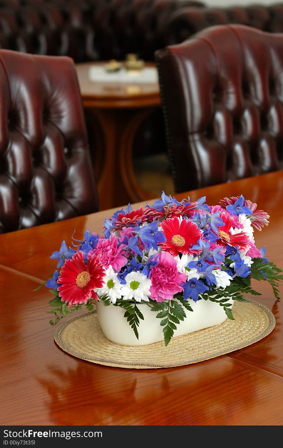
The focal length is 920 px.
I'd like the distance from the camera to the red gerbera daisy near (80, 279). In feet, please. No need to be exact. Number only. 6
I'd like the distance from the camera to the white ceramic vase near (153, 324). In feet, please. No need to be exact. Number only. 6
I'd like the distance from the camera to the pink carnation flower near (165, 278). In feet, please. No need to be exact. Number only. 5
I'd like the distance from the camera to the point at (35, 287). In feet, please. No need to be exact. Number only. 7
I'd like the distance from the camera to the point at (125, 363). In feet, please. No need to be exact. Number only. 6
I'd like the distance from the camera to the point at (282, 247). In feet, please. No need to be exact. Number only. 8
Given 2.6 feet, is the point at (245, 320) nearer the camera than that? no
